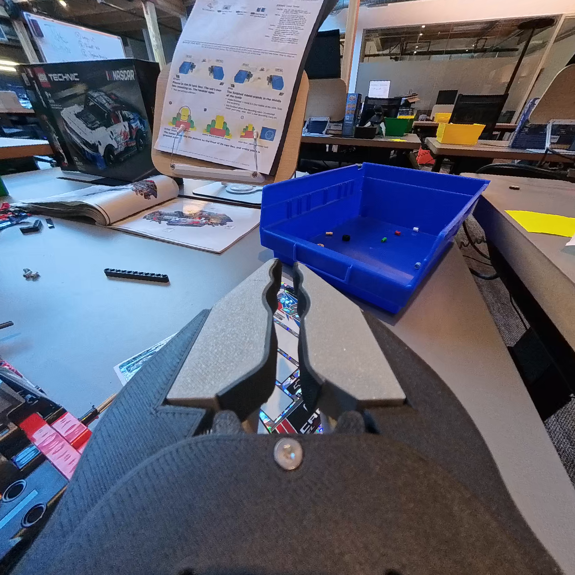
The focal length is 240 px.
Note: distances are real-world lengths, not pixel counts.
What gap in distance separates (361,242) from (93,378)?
1.265 ft

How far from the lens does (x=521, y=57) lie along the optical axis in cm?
421.6

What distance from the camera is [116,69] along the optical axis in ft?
1.761

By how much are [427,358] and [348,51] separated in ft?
21.709

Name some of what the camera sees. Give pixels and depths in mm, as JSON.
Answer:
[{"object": "long black beam", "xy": [137, 275], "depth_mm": 306}, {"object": "paper stand", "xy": [236, 93], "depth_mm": 498}, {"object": "built model", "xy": [37, 435], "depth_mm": 119}, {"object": "shiny sticker sheet", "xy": [286, 342], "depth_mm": 232}, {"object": "blue bin", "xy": [373, 280], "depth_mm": 245}]

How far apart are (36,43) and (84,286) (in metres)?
3.487

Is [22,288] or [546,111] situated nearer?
[22,288]

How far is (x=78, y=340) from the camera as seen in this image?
228 mm

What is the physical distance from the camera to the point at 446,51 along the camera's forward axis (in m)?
4.587

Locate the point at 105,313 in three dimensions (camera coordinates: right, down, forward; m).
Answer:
(-0.195, 0.028, 0.258)

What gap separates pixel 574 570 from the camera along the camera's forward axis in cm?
11.8

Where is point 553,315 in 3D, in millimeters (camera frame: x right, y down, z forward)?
(210, 22, 191)

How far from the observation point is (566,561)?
0.395 feet

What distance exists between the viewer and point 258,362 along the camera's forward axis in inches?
2.90

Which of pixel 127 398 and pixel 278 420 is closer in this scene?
pixel 127 398

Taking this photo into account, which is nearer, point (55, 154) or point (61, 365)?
point (61, 365)

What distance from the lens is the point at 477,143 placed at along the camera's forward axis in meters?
1.529

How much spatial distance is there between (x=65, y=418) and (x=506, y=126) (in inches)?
178.62
